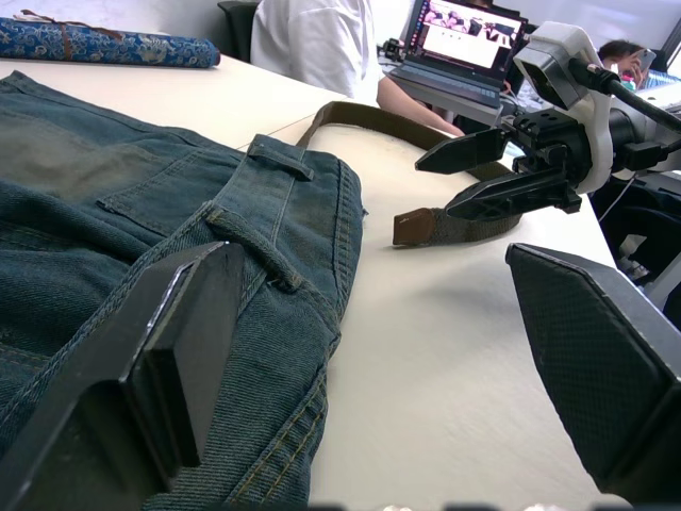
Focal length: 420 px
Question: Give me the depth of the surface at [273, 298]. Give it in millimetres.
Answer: 197 mm.

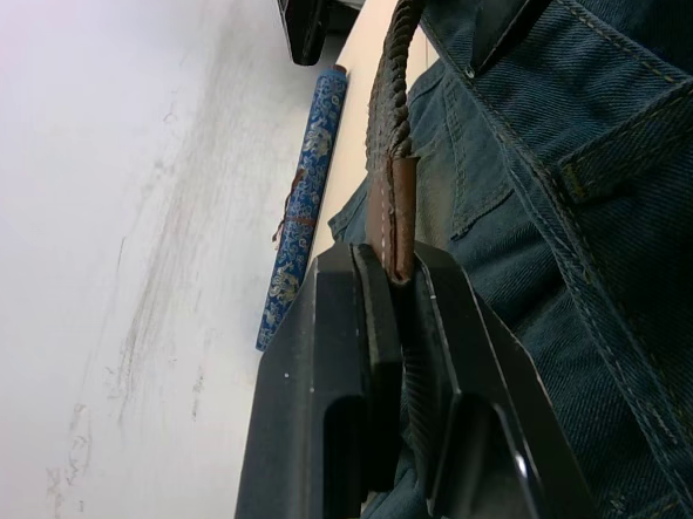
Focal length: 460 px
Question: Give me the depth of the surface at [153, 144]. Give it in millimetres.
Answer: 732 mm.

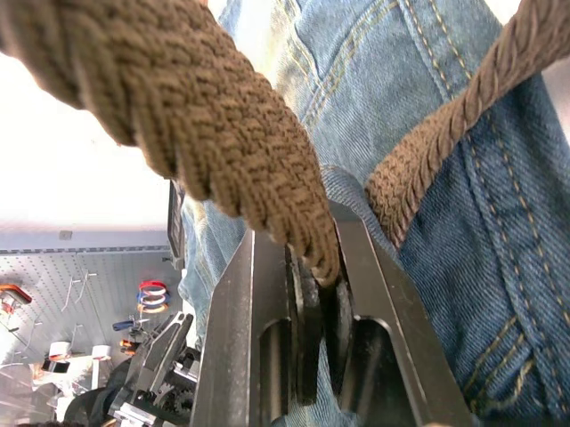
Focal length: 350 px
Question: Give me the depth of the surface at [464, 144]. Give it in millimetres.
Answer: 83 mm.

